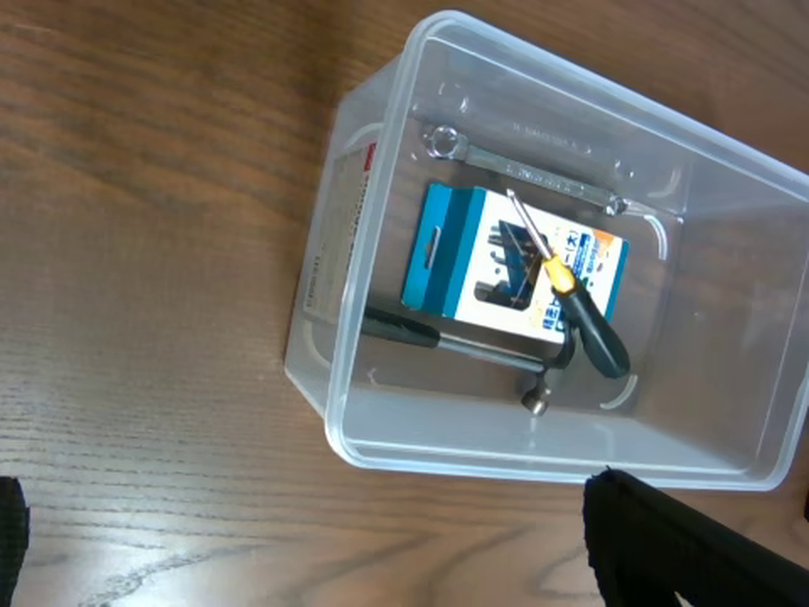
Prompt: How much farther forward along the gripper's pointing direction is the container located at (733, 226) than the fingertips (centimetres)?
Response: 29.0 centimetres.

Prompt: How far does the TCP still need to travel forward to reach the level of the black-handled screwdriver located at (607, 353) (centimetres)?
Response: 22.4 centimetres.

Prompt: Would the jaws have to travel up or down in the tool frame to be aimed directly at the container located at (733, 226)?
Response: Down.

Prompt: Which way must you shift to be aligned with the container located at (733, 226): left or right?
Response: Right.

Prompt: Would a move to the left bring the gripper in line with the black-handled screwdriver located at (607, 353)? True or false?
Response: False.

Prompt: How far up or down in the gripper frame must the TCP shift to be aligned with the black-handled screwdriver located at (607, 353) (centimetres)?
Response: Down: 10.6 centimetres.

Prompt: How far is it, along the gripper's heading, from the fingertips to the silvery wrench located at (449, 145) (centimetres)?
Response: 26.8 centimetres.

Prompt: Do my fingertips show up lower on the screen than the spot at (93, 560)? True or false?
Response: False.

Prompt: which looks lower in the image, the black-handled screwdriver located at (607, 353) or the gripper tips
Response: The gripper tips.

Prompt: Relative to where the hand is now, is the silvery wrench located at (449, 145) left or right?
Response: Right.

